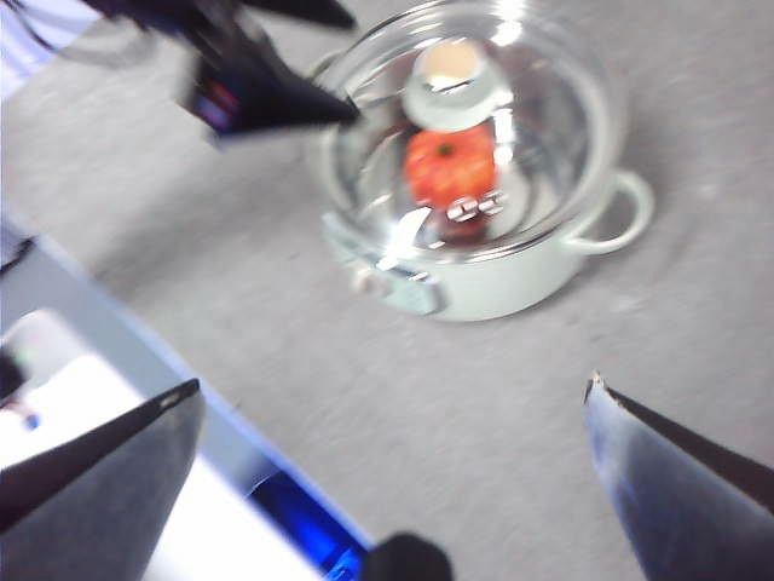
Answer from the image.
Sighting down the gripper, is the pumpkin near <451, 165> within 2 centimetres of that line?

no

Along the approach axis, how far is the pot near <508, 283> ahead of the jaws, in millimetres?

272 millimetres

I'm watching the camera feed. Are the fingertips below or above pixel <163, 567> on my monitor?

above

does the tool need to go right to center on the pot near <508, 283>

yes

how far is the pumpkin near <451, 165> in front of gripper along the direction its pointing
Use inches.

13.2 inches

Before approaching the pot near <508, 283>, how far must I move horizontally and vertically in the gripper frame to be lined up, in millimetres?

right: 86 millimetres; down: 74 millimetres

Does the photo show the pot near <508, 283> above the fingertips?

yes

